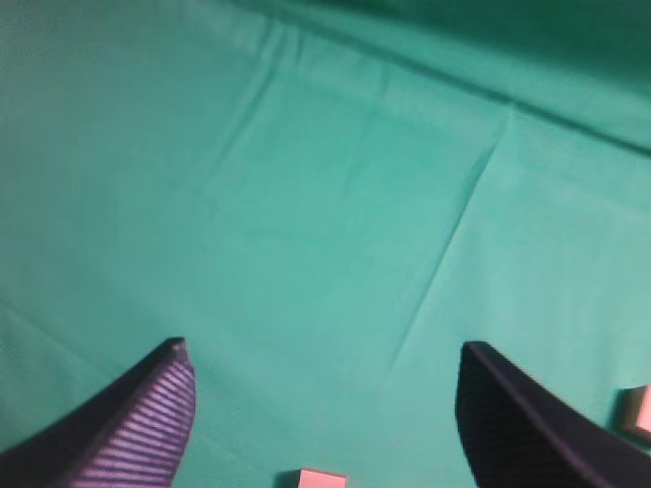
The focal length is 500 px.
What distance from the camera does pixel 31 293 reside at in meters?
0.46

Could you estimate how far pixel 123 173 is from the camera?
0.51m

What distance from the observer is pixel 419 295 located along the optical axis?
42.2cm

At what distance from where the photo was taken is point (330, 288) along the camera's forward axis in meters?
0.43

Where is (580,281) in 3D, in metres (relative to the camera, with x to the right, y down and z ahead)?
(0.206, 0.045, 0.411)

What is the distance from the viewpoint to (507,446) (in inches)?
3.61

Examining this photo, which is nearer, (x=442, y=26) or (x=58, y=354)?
(x=58, y=354)

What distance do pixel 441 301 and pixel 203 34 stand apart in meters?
0.40

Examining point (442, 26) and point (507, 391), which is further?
point (442, 26)

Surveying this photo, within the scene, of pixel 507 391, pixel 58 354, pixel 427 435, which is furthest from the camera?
pixel 58 354

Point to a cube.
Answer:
(321, 478)

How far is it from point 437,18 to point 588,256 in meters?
0.28

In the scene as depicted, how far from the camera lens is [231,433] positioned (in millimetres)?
387

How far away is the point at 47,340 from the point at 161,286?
0.11 metres

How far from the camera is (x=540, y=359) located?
39.1 cm

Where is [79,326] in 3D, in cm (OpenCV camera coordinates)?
(-21.8, 8.9, 44.3)

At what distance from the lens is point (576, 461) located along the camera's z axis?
0.233 feet

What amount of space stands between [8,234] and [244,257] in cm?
24.1
